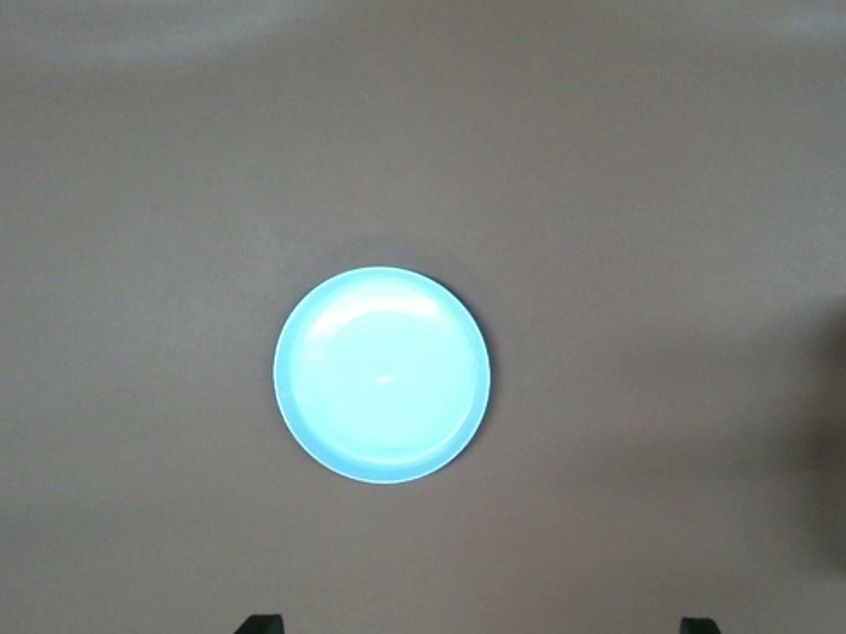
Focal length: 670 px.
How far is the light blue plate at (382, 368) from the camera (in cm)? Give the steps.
Real span ~ 18.5 cm
Edges: (381, 268), (381, 482)
Span in pixels = 482 - 268 = 214 px
Distance = focal length * real span / span in pixels = 670 * 18.5 / 214 = 57.9 cm
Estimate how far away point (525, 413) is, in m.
0.594
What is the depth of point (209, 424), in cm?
59.7
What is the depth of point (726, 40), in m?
0.553
